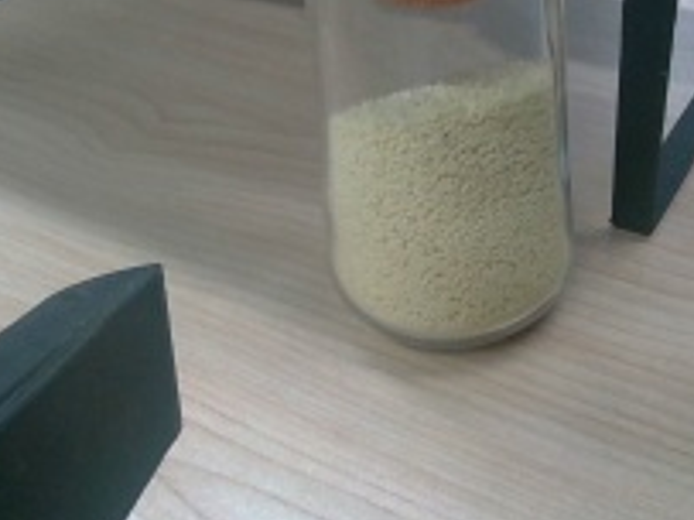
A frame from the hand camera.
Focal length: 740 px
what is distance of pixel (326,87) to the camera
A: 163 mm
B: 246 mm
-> A
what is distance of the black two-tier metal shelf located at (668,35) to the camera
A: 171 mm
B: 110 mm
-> A
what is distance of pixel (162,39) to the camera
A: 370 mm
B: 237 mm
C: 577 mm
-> A
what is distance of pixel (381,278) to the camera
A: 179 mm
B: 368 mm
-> A
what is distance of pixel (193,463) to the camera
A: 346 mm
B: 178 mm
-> B
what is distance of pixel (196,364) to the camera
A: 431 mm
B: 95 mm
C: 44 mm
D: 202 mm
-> D
